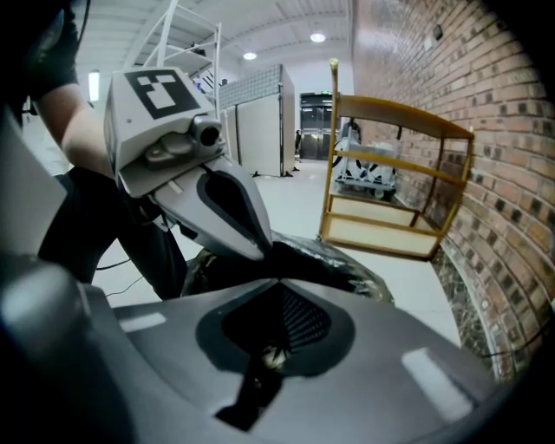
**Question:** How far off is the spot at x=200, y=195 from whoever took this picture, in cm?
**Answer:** 9.1 centimetres

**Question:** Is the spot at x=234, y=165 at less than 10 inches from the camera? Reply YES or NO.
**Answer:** YES

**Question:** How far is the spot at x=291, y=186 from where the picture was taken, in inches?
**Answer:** 65.4 inches

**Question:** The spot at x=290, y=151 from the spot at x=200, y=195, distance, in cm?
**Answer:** 247.3 centimetres

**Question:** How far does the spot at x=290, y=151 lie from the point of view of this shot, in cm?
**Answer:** 225.0 centimetres

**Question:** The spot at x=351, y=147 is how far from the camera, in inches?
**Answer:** 42.5 inches

